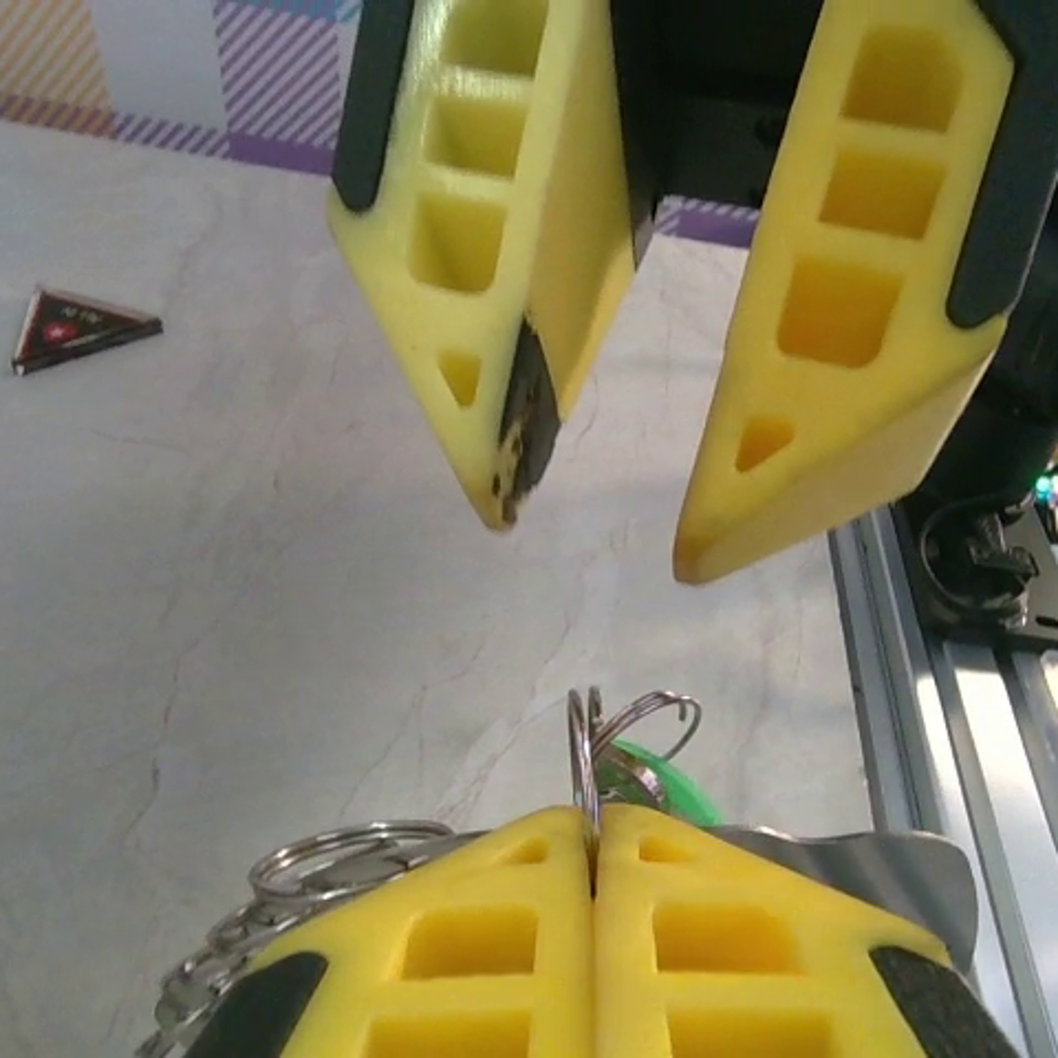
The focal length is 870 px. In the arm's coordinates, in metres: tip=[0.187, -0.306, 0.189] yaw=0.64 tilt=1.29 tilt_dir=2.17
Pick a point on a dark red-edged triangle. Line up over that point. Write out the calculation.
Dark red-edged triangle: pixel (67, 325)
Where the gripper would land: below the image
Gap right in the image ≈ -0.235 m
Gap up in the image ≈ 0.334 m
Image right, in the arm's axes = (cos(yaw), sin(yaw)) = (cos(0.64), sin(0.64)) = (0.802, 0.597)
Image up, in the arm's axes = (-sin(yaw), cos(yaw)) = (-0.597, 0.802)
Move = gap right × image right + gap up × image up = -0.235 × (0.802, 0.597) + 0.334 × (-0.597, 0.802) = (-0.388, 0.128) m
Goal = tip + move = (0.187, -0.306) + (-0.388, 0.128) = (-0.201, -0.178) m
Length of the move = √((-0.388)² + 0.128²) = 0.409 m
Lined up before moving (within 0.02 m)? 0.409 ≥ 0.02, so no
